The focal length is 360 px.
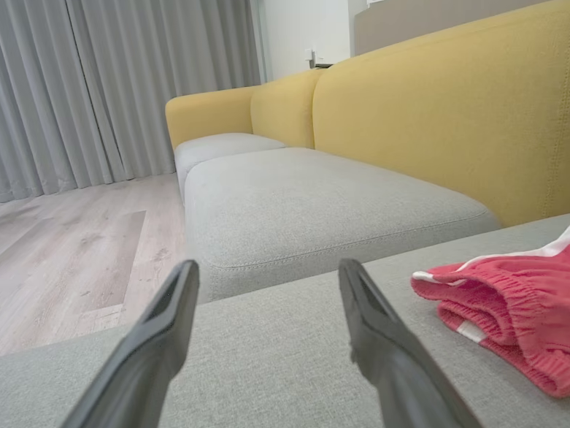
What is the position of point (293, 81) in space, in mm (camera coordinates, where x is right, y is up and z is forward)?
(38, 651, 1819)

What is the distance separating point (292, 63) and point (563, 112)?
2.245 metres

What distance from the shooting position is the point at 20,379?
0.910 ft

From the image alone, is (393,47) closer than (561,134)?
No

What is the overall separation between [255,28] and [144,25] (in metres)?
0.976

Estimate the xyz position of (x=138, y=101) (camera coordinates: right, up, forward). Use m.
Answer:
(-1.339, 1.022, 3.265)

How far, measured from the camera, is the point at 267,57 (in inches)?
124.67

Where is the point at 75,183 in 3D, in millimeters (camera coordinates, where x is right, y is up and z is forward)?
(-1956, 286, 3250)

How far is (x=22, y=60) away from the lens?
292.0cm

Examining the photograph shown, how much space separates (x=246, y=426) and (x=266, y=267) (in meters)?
0.343

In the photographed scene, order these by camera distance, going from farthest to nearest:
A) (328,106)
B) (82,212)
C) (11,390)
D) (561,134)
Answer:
(82,212), (328,106), (561,134), (11,390)

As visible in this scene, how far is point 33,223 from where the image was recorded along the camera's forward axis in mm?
2244

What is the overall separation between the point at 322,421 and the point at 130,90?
356.3cm

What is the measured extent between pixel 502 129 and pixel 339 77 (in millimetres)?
775

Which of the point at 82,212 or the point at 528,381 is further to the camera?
the point at 82,212

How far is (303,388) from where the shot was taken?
0.736 feet

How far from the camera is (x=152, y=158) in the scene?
11.189 feet

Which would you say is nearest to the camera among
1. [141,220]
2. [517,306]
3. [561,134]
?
[517,306]

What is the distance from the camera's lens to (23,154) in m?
3.069

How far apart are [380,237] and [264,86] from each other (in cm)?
206.4

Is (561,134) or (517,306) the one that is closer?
(517,306)

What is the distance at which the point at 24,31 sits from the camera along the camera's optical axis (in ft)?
9.458

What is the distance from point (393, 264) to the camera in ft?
1.299
